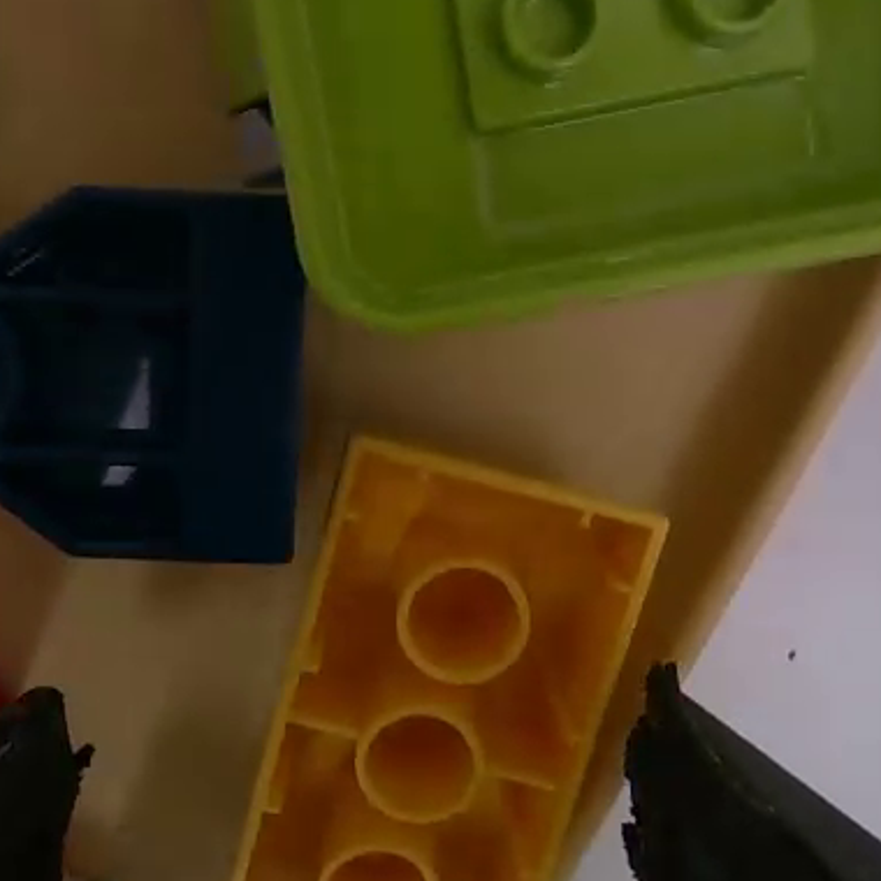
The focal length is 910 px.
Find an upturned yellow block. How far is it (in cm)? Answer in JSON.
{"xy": [420, 761], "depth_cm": 9.5}
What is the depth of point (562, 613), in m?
0.097
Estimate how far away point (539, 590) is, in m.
0.096
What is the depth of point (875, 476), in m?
0.109
